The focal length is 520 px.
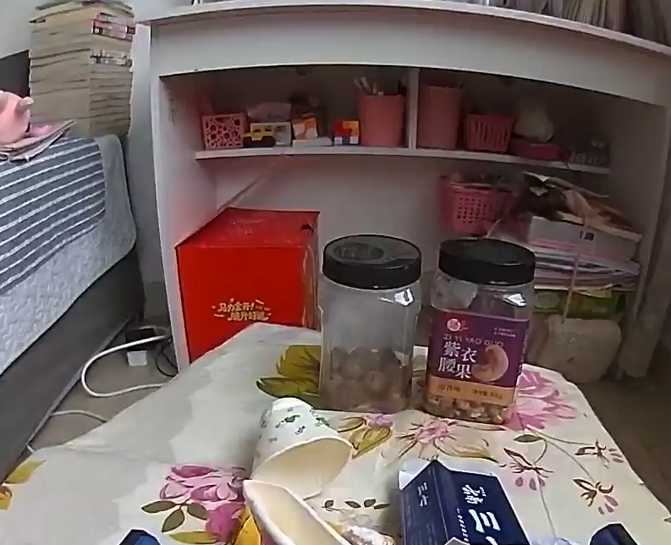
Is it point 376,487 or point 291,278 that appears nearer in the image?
point 376,487

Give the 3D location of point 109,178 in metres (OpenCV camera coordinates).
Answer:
(-0.523, -0.238, 1.130)

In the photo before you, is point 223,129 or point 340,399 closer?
point 340,399

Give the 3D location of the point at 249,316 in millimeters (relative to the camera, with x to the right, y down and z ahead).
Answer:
(-180, 88, 1080)

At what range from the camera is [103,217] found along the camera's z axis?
111.2 cm

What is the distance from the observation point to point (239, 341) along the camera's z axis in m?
0.68

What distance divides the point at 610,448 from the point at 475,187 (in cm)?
87.6

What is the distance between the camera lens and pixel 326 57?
0.87 m

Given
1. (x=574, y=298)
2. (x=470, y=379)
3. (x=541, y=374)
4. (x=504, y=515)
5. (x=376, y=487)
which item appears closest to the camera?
(x=504, y=515)

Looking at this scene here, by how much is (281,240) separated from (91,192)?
0.44 metres

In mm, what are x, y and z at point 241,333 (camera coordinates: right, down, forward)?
(-129, 81, 705)

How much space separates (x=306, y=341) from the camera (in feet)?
2.12

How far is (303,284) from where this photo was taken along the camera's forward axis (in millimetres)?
1065

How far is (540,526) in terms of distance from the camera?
35.7cm

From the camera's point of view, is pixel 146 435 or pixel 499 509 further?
pixel 146 435

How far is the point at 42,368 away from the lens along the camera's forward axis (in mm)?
874

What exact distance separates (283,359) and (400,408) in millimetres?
163

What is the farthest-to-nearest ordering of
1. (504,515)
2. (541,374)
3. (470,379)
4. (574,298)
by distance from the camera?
(574,298), (541,374), (470,379), (504,515)

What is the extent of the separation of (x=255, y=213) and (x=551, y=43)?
2.594 ft

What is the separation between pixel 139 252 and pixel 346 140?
0.62 m

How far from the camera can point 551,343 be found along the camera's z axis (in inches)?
39.17

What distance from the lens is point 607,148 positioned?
1.14 meters

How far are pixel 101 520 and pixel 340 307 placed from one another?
0.29m
